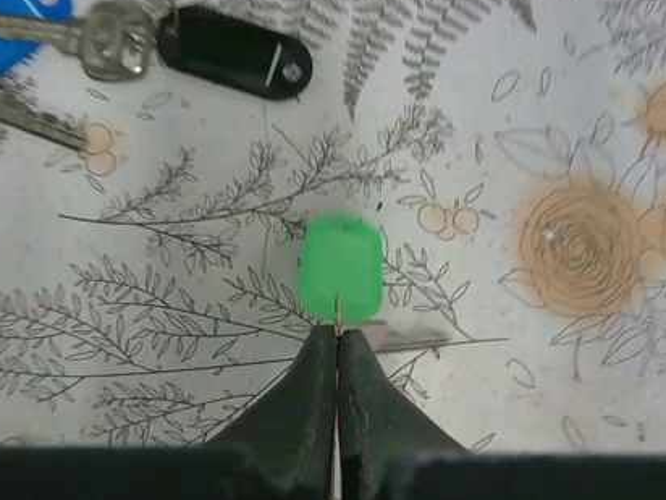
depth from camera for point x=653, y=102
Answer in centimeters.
20.4 cm
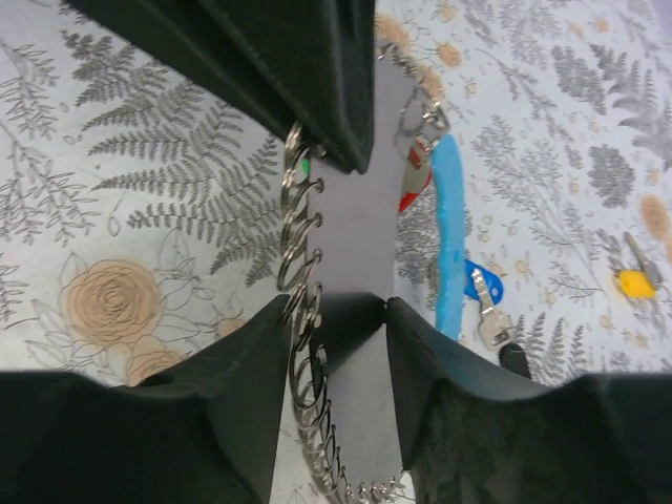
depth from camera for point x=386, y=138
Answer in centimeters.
14.0 cm
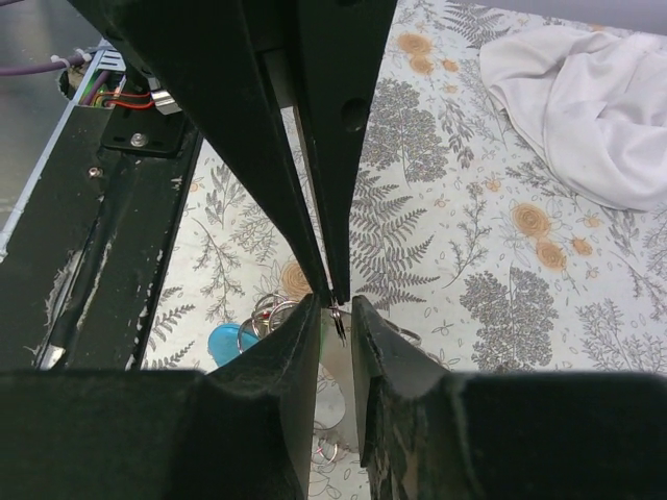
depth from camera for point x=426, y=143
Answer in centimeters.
43.7 cm
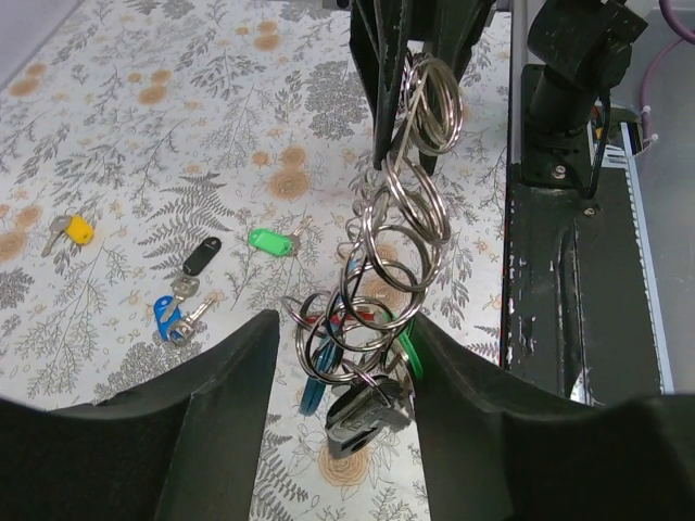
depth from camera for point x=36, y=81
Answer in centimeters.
60.2 cm
